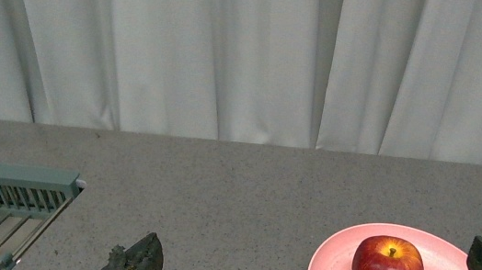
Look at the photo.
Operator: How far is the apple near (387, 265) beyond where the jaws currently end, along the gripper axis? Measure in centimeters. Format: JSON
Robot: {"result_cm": 20.8}
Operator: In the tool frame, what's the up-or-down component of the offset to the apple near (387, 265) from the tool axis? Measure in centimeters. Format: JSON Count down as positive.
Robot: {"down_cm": 20.2}
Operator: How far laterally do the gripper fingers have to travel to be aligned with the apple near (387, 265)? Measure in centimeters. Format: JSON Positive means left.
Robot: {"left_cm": -10.5}
